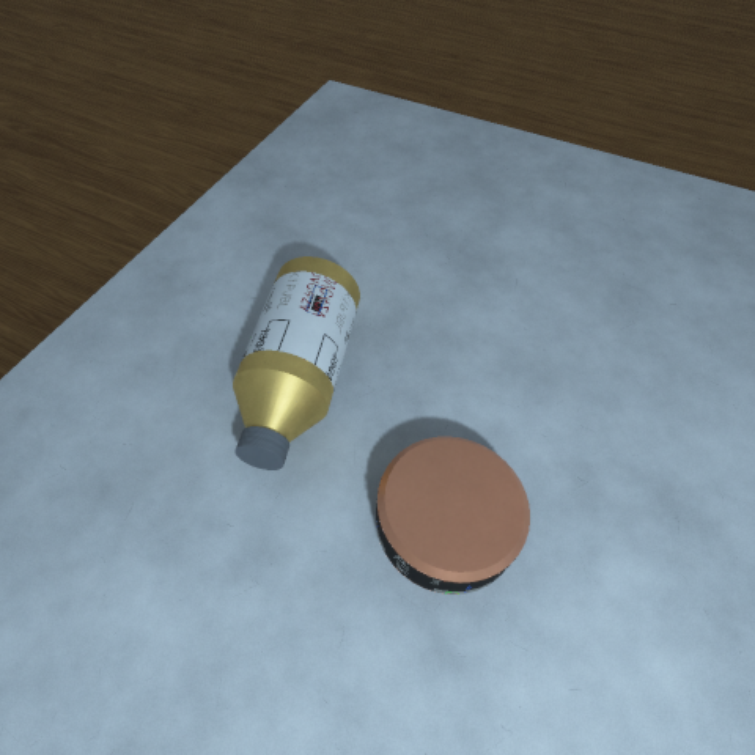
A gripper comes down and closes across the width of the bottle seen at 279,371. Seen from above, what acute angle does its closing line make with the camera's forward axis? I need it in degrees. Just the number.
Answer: 79
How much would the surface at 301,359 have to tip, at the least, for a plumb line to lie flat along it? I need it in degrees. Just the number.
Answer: 66
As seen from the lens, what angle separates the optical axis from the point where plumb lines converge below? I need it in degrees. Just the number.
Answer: 35
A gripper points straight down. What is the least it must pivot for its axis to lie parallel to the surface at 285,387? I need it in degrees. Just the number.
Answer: 52
